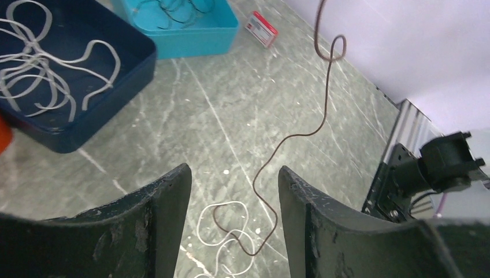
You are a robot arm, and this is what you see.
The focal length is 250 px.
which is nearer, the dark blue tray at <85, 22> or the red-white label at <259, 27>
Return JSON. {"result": "dark blue tray"}
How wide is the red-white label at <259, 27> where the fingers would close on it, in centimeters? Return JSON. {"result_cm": 3.9}
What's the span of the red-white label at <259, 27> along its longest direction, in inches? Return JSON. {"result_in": 2.8}
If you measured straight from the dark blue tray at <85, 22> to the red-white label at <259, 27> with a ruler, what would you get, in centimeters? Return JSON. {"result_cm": 31.4}
